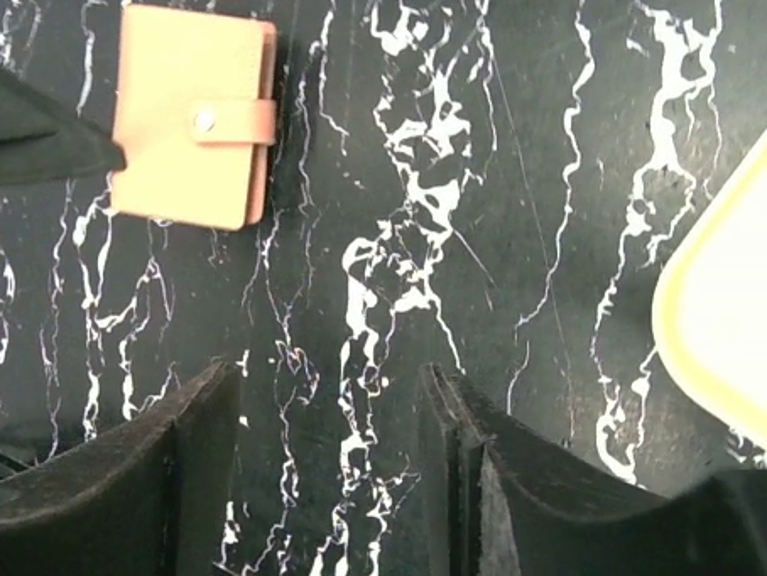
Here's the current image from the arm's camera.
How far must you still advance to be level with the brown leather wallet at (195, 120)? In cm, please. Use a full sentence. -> Along where the gripper points, the separation between its tips and the brown leather wallet at (195, 120) is 20.1 cm.
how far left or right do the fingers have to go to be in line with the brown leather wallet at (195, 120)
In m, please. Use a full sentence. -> Lining my fingers up with the brown leather wallet at (195, 120) takes a sideways move of 0.073 m left.
